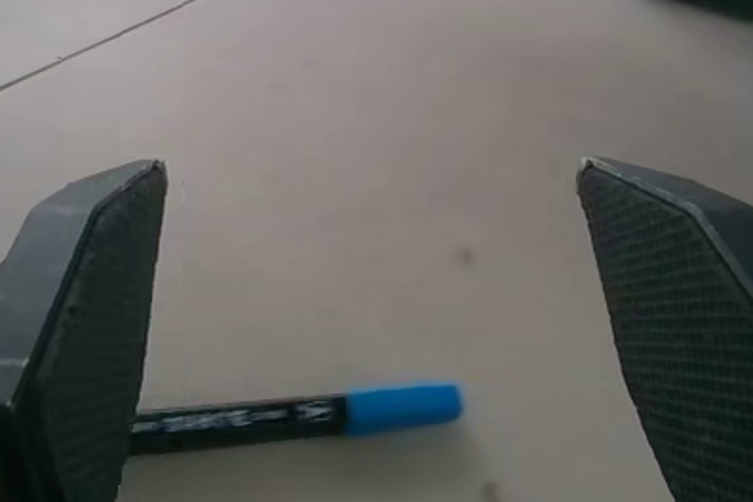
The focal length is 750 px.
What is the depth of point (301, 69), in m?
0.294
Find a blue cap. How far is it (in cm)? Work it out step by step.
Location: (415, 405)
Edge pixels: (349, 413), (460, 403)
Size in pixels = √((460 - 349)² + (413 - 403)²) = 111 px
Actual size ≈ 3.0 cm
Depth = focal length × actual size / size in pixels = 750 × 3.0 / 111 = 20.3 cm
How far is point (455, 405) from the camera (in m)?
0.197
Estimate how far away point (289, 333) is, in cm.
21.3
